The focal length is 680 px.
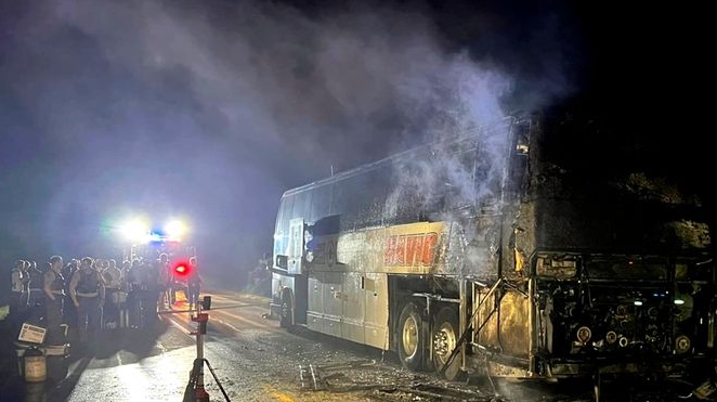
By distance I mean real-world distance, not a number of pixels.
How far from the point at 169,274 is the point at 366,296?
13.8 metres

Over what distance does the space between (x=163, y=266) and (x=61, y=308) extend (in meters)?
10.3

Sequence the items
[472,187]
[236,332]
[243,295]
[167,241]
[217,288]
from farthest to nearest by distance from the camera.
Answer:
[217,288] → [243,295] → [167,241] → [236,332] → [472,187]

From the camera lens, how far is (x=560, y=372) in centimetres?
754

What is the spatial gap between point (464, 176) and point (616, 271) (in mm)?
2546

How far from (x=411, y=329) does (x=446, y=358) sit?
4.38ft

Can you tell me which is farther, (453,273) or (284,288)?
(284,288)

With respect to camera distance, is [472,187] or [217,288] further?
[217,288]

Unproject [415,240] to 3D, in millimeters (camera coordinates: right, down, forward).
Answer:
(909, 623, 10808)

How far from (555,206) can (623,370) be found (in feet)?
6.61

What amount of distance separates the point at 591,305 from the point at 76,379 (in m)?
7.49

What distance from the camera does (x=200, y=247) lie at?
63.1 meters

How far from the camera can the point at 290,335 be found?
1663 centimetres

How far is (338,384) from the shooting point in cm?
960

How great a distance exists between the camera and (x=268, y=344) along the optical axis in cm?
1465

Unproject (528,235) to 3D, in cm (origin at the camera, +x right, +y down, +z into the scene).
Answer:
(196, 40, 780)

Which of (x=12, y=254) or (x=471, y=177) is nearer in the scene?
(x=471, y=177)

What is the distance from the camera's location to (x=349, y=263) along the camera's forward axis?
1368 cm

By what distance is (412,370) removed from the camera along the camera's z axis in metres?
10.8

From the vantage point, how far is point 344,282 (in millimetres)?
13858

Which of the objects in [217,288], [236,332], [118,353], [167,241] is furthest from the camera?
[217,288]

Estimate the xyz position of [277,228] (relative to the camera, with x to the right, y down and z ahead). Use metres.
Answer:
(-2.34, 0.79, 19.76)

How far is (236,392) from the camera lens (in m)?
9.05
